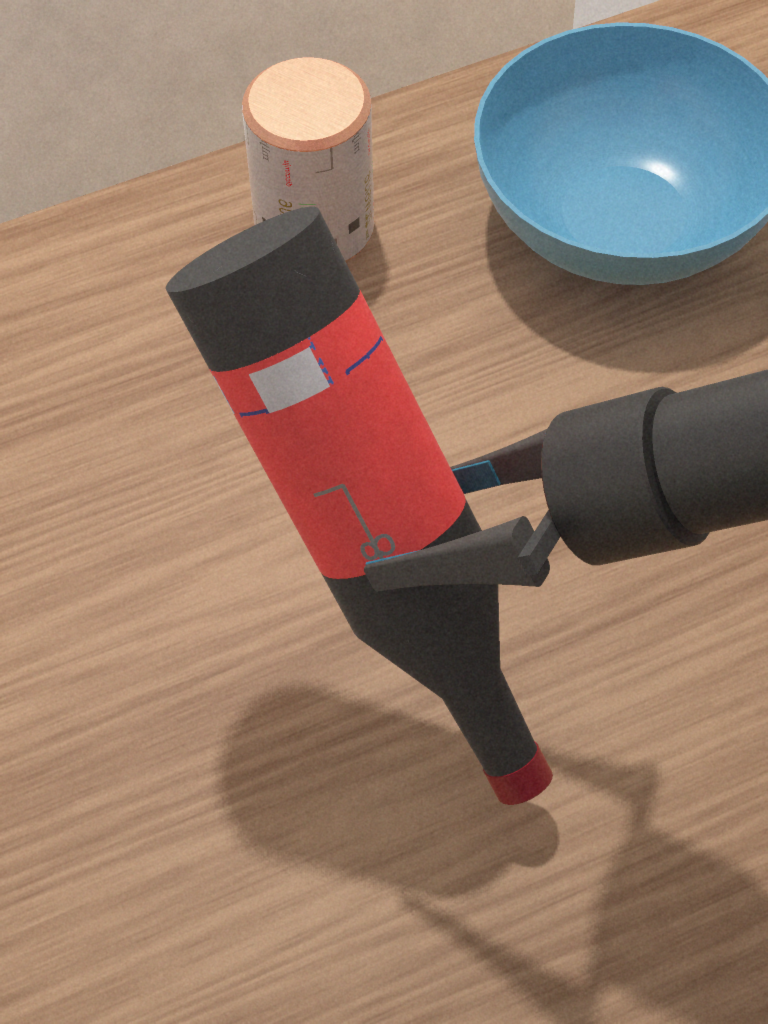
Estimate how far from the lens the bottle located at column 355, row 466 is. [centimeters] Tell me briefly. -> Its depth is about 81.0 centimeters.
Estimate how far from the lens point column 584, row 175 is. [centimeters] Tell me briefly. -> Its depth is about 116.3 centimeters.
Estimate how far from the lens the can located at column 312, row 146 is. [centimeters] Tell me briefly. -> Its depth is about 103.9 centimeters.
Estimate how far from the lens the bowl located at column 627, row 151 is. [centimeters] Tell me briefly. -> Its depth is about 117.1 centimeters.
